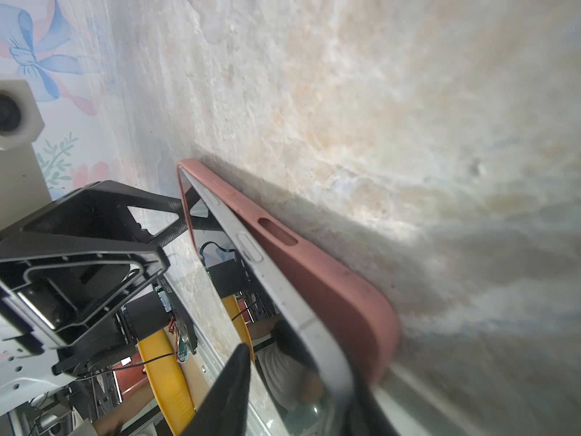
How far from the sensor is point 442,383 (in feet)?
0.23

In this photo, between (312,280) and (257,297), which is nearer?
(312,280)

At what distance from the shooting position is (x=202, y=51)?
0.372 ft

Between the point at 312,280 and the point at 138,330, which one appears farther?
the point at 138,330

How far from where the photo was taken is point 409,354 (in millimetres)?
75

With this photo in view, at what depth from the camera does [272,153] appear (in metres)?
0.10

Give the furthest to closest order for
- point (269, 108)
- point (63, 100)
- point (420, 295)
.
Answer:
point (63, 100) > point (269, 108) > point (420, 295)

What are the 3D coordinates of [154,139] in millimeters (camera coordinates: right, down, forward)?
(-121, -65, 217)

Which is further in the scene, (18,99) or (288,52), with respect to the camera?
(18,99)

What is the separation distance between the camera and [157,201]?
0.17 meters

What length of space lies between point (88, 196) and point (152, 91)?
3.41 inches

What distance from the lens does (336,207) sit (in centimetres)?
8.0

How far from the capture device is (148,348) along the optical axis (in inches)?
26.67

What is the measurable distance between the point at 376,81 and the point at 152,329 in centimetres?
46.7

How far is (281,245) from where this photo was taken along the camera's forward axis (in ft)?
0.29

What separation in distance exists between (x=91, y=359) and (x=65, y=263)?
0.31 metres

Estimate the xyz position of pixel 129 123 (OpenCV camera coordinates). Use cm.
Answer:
(-18.3, -10.1, 27.7)

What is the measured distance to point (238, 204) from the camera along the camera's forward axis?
4.31 inches

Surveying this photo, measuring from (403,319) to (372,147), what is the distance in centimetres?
4.8

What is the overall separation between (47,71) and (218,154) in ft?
1.91

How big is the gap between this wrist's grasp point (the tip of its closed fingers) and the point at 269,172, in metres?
0.07

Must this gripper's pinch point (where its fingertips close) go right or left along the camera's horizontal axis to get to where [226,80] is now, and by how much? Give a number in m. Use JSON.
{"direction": "left", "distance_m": 0.026}

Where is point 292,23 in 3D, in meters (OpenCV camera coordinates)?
(0.001, -0.053, 0.071)

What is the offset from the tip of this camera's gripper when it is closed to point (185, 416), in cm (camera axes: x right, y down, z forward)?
(-29.1, 46.8, 58.2)

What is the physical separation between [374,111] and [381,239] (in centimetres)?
3.3

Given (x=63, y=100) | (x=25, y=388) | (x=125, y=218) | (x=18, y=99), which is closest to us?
(x=18, y=99)

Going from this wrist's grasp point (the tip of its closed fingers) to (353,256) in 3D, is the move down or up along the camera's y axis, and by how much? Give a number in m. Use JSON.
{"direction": "up", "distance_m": 0.039}
